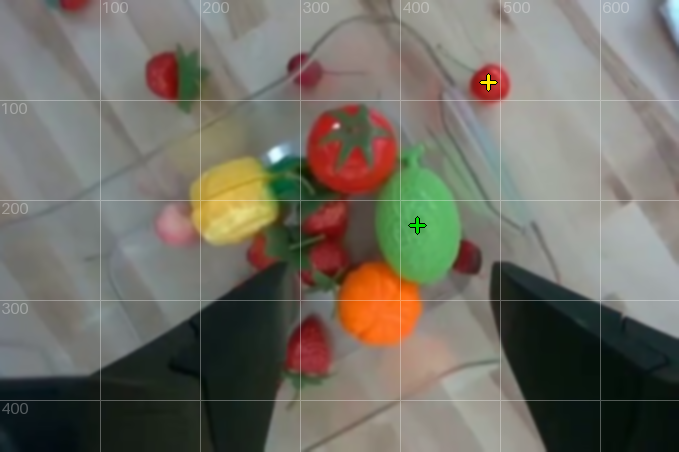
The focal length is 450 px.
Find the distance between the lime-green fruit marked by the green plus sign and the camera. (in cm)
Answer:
25.3
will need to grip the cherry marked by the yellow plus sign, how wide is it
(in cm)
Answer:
2.6
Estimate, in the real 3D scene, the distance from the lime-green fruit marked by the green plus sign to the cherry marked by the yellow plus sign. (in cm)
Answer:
10.6
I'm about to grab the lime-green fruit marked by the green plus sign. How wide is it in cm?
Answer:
5.0
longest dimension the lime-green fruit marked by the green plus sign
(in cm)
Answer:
7.3
